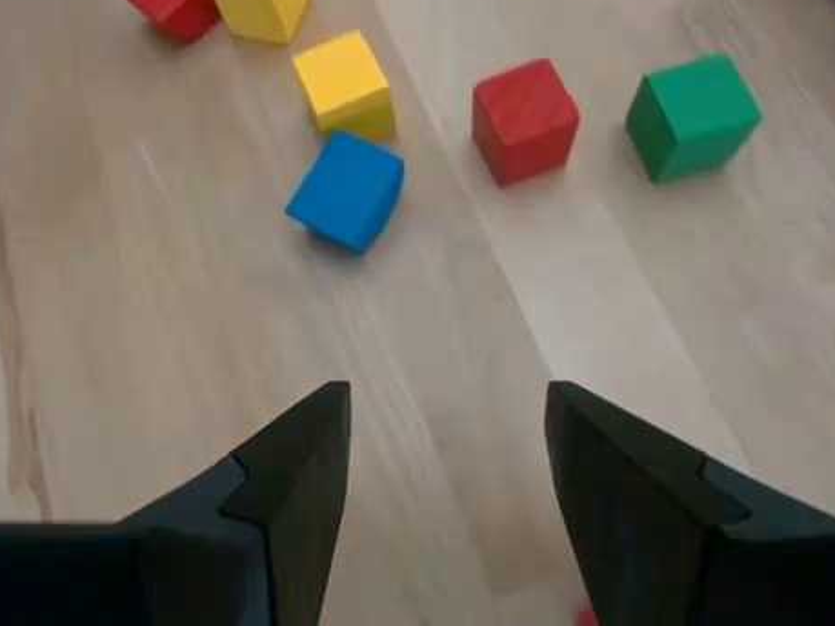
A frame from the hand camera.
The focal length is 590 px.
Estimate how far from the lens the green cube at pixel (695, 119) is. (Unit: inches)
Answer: 7.8 inches, roughly.
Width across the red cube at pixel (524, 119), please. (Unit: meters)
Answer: Close to 0.039 meters.
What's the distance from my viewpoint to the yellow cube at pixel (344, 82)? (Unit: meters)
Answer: I'd say 0.220 meters.
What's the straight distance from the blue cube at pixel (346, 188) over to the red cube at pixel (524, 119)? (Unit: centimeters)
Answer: Around 6.8 centimeters, point to point.
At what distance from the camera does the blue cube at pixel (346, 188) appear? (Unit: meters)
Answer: Approximately 0.216 meters.
